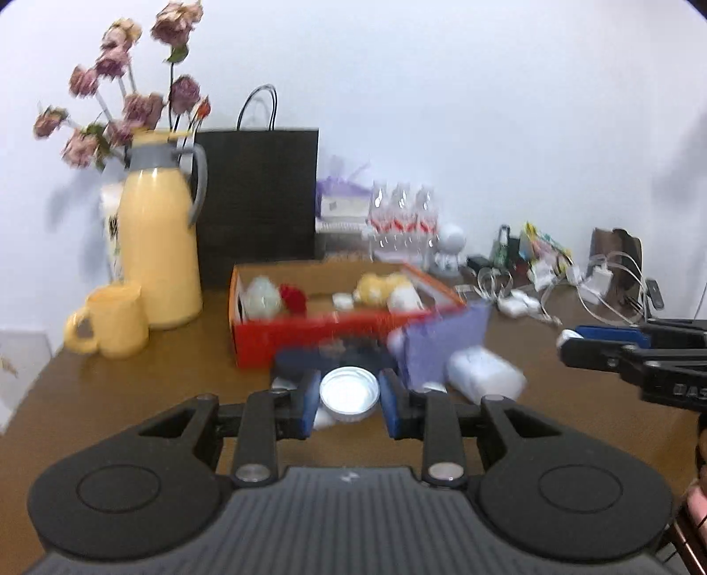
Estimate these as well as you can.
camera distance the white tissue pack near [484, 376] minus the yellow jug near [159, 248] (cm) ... -9.2
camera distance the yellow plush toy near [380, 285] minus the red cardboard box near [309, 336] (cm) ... 19.1
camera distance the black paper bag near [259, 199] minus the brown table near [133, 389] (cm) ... 27.9
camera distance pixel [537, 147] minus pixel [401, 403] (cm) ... 71.6
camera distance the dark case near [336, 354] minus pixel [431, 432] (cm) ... 28.6
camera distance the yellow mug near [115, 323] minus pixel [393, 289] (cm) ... -20.3
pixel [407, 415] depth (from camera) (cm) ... 9.9
